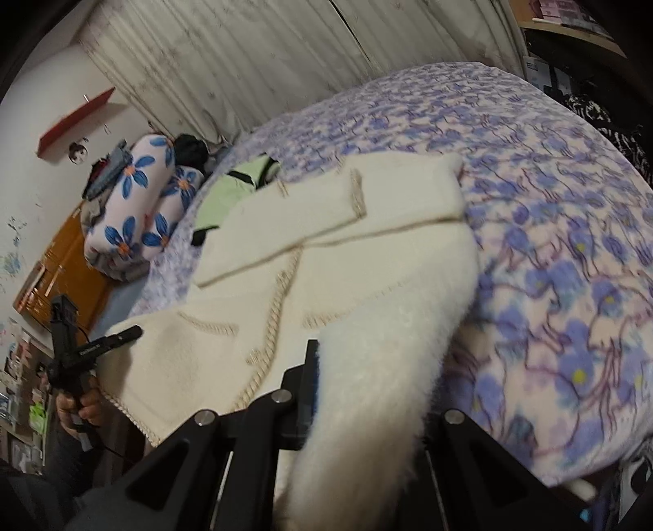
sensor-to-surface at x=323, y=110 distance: 92.4 centimetres.
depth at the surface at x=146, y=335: 30.8 centimetres.
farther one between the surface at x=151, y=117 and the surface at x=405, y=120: The surface at x=151, y=117.
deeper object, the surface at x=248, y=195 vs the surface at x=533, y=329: The surface at x=248, y=195.
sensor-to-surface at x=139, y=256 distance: 81.5 centimetres.
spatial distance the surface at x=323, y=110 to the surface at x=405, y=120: 55.1 centimetres.
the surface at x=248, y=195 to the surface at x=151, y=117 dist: 145.2 centimetres.
